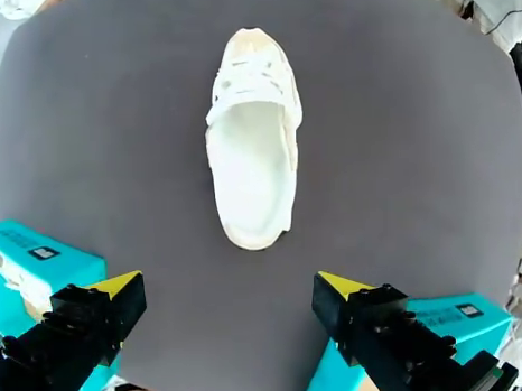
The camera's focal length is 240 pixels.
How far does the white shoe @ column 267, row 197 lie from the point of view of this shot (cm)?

24.4 cm.

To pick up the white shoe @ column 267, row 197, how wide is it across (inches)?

3.5 in.

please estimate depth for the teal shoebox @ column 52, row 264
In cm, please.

29.0 cm.

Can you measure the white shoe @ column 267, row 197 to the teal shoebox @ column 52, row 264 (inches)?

13.8 in.

